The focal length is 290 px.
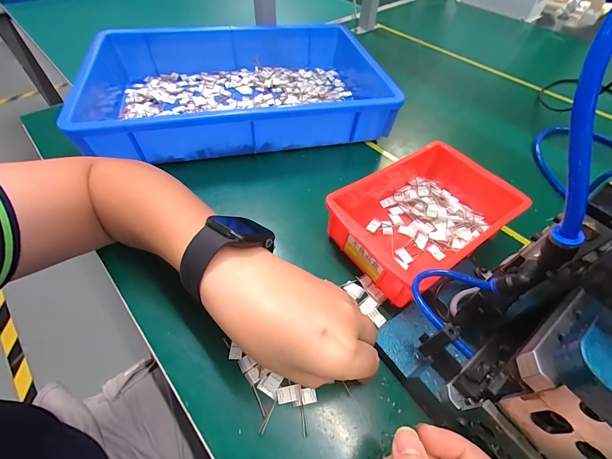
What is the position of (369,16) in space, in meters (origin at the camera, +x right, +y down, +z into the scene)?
(0.169, -0.566, 0.761)

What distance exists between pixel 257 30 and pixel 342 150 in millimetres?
282

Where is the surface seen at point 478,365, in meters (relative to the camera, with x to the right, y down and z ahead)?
(0.127, 0.100, 0.211)

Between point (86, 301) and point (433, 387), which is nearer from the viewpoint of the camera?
point (433, 387)

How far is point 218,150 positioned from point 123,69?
0.278 meters

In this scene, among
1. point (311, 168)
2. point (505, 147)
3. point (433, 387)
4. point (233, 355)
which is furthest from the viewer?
point (505, 147)

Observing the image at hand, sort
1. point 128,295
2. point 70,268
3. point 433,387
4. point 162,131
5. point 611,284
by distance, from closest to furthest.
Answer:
point 611,284, point 433,387, point 128,295, point 162,131, point 70,268

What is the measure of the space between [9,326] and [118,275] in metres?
0.989

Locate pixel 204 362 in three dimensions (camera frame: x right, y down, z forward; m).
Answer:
(-0.091, 0.119, 0.258)

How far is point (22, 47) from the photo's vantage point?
0.811m

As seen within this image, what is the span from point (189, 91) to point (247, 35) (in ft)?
0.476

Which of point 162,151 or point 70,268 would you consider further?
point 70,268

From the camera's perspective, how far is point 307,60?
24.11 inches

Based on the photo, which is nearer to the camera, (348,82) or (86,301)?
(348,82)

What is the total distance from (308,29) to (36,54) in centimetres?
85.0

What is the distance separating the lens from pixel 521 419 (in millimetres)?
157

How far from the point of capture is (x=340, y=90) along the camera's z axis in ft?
1.802

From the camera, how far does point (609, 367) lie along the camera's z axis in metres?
0.102

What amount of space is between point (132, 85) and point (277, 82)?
0.249m

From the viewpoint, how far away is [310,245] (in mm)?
342

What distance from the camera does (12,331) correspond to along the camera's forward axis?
90.7 cm

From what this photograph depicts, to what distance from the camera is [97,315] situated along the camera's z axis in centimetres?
93.5

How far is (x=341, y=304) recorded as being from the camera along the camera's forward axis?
20.0cm
